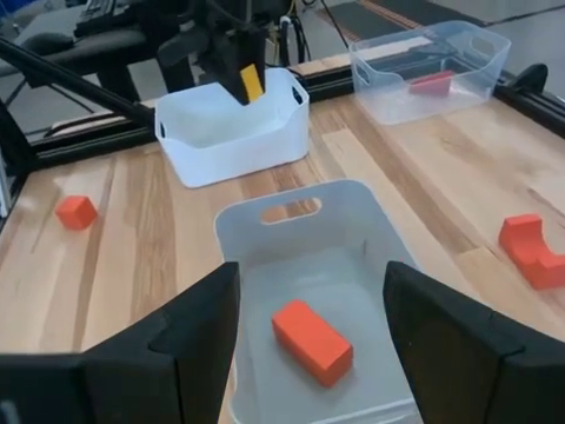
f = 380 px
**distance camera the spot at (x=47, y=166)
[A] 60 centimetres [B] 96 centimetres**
A

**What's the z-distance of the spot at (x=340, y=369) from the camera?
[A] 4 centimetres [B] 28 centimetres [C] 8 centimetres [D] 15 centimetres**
B

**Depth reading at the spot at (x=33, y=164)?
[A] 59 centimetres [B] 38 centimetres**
A

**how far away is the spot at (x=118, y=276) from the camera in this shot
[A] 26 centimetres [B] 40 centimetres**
B

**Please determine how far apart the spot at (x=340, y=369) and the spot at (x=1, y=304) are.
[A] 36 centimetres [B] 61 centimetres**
A

